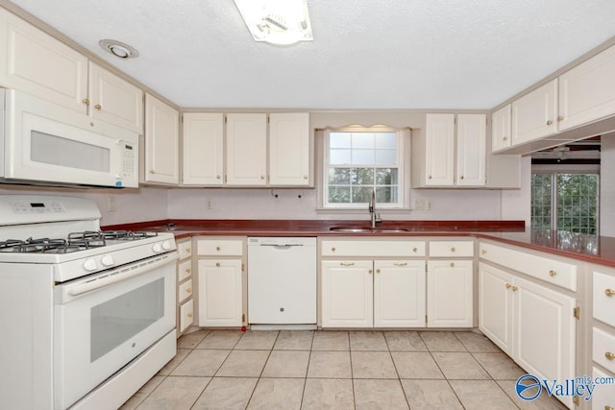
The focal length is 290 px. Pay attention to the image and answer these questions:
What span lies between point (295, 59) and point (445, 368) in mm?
2314

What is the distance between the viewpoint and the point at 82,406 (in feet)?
4.30

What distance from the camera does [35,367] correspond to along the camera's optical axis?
1221 millimetres

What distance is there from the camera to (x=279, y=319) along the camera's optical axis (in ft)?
8.27

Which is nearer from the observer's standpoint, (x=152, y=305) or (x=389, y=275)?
(x=152, y=305)

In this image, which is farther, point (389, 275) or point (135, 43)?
point (389, 275)

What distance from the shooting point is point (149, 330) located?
1.78 meters

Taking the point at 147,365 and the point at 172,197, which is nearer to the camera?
the point at 147,365

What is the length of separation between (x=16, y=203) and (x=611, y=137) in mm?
4356

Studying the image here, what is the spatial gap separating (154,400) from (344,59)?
7.78ft

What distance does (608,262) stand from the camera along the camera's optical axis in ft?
4.19

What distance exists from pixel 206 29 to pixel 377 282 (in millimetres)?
2180

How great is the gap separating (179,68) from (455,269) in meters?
2.66

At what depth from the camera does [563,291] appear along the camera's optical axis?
1528 mm

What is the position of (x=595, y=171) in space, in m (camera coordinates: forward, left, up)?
(5.33, -5.33, 0.62)

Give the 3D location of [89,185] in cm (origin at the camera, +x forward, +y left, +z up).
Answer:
(183, 139, 12)

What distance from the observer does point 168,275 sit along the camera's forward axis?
199 cm

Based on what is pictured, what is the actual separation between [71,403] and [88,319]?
13.8 inches

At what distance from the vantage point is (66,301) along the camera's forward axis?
1.23m

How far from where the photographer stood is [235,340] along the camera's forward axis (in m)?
2.40

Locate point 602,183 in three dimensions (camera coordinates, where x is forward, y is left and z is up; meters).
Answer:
(2.60, -2.67, 0.19)

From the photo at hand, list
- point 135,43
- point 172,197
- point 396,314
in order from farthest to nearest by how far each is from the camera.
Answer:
point 172,197 → point 396,314 → point 135,43

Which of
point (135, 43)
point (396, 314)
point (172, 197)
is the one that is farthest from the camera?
point (172, 197)
